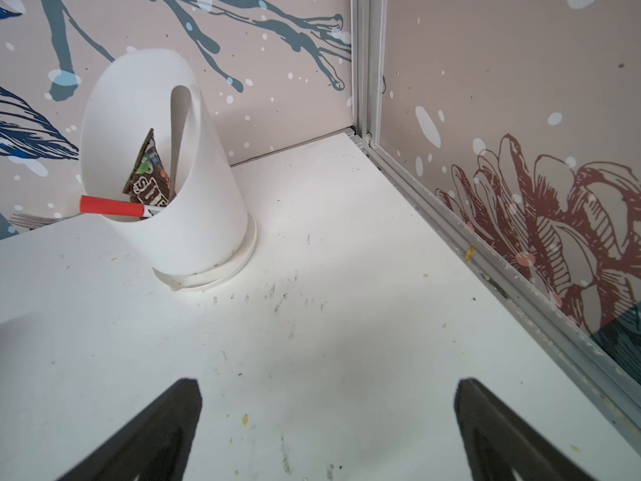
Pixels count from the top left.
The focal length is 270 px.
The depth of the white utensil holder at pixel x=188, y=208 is 22.3 cm.
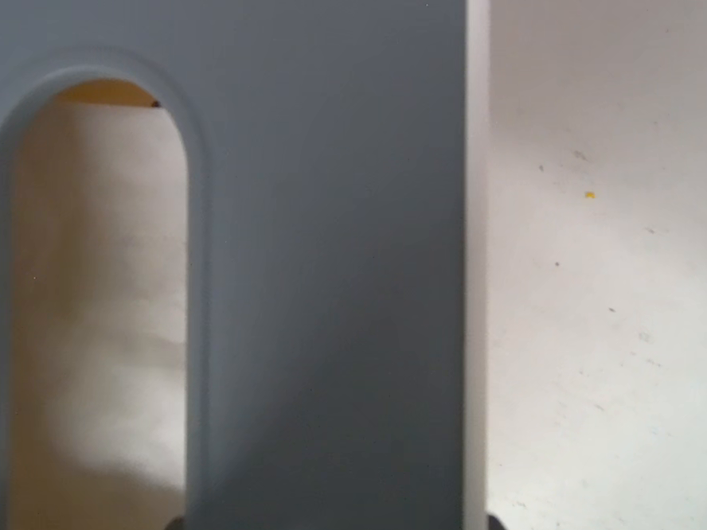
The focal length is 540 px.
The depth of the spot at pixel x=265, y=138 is 7.9 cm.
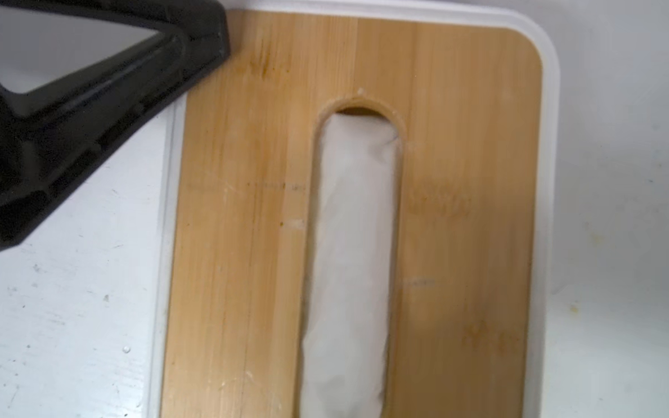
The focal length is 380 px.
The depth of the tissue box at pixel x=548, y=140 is 12.2 cm.
